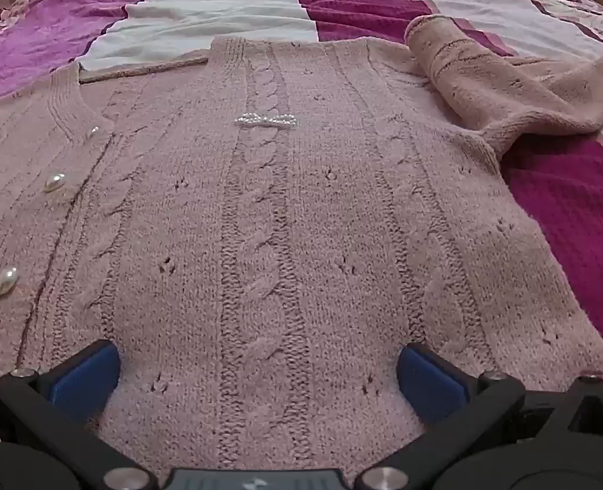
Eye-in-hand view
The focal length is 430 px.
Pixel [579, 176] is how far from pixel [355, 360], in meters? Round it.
roughly 0.17 meters
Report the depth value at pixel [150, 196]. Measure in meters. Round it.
roughly 0.19 meters
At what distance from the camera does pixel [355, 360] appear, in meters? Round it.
roughly 0.14 meters
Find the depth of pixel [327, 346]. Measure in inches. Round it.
roughly 5 inches
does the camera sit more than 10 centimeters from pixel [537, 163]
yes
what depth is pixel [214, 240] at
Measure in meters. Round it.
roughly 0.17 meters
